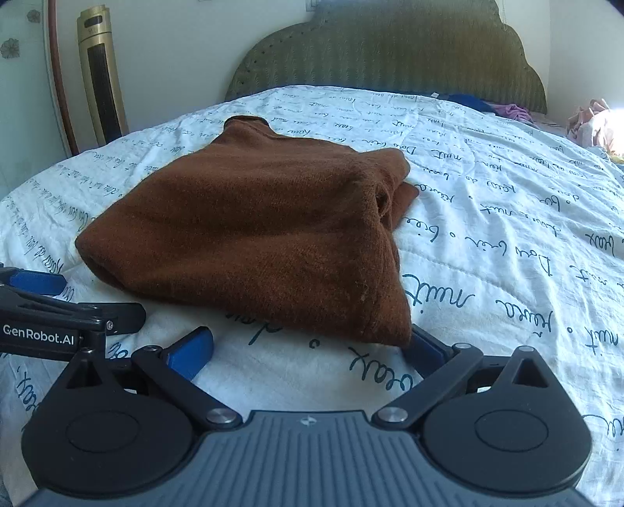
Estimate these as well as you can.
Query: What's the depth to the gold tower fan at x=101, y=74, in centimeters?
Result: 66.5
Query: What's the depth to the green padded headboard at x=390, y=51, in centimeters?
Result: 104.1
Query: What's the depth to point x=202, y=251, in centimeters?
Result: 16.0
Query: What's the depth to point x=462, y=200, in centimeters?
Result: 24.4
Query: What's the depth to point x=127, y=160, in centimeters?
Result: 39.7
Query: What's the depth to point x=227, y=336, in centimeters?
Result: 14.5
